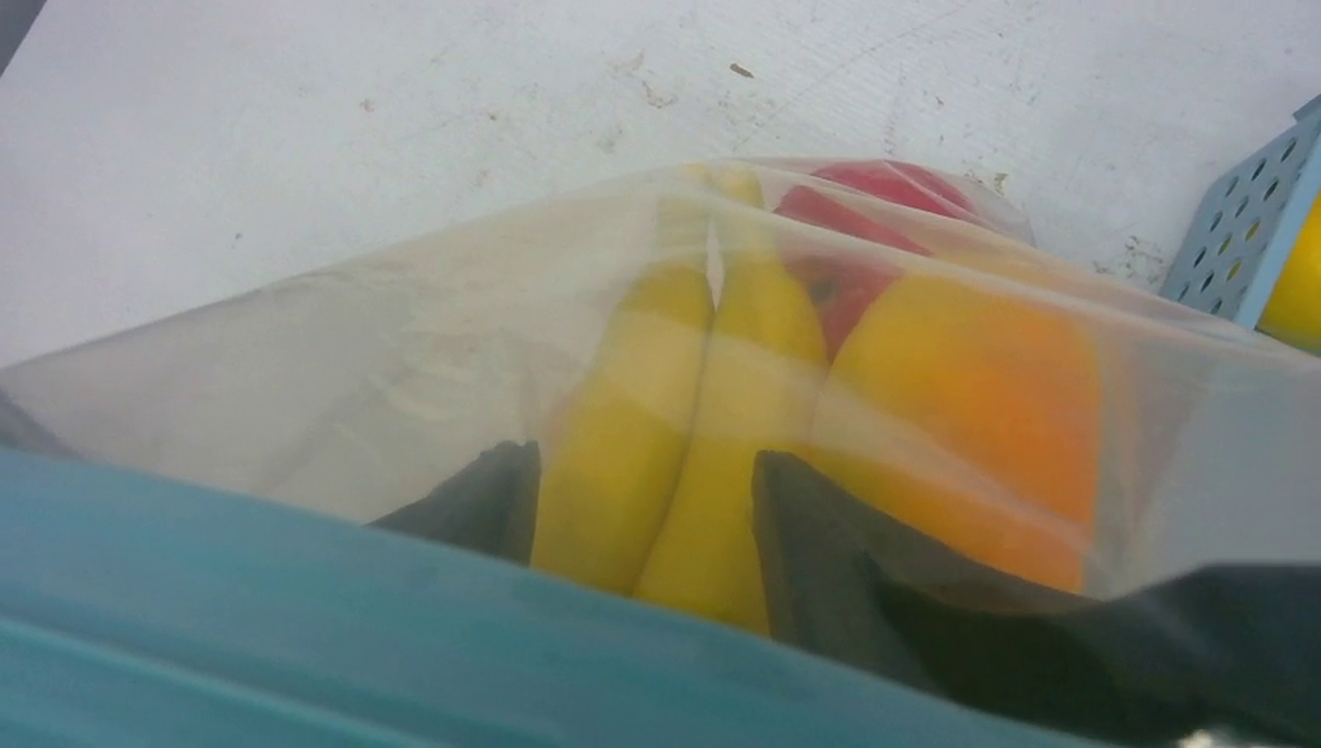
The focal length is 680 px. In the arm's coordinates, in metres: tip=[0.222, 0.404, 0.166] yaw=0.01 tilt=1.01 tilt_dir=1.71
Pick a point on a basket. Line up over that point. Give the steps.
Basket: pixel (1259, 198)
Where the gripper would land: (717, 455)
Offset right in the picture ≈ 0.190 m
Offset up in the picture ≈ 0.084 m
Picture right, in the arm's axes = (cos(yaw), sin(yaw)) = (cos(0.01), sin(0.01)) = (1.000, 0.010)
Picture up, in the arm's axes = (-sin(yaw), cos(yaw)) = (-0.010, 1.000)
Move = offset right * picture right + offset up * picture up = 0.190 * (1.000, 0.010) + 0.084 * (-0.010, 1.000) = (0.189, 0.086) m
New position = tip + move = (0.222, 0.404) + (0.189, 0.086) = (0.411, 0.490) m
Length of the move = sqrt(0.189^2 + 0.086^2) = 0.208 m
Already lined up (within 0.02 m)? 0.208 >= 0.02, so no
